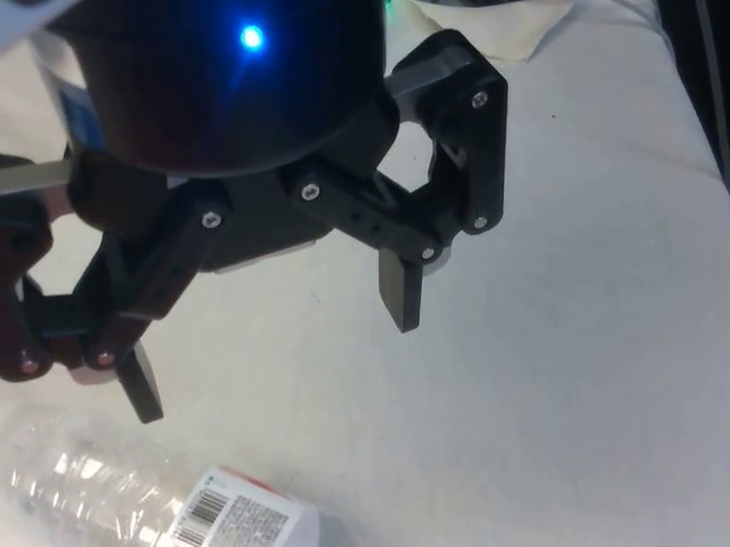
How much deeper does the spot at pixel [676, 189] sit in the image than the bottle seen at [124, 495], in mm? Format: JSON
{"answer_mm": 157}
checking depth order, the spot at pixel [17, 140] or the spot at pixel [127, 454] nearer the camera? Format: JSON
{"answer": "spot at pixel [127, 454]"}
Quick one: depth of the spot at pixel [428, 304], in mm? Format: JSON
{"answer_mm": 456}
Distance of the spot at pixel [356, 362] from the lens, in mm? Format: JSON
{"answer_mm": 425}
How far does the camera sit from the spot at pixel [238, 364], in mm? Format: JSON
{"answer_mm": 427}
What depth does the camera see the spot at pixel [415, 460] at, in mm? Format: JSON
{"answer_mm": 380}
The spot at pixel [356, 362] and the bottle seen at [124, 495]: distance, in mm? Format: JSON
{"answer_mm": 147}
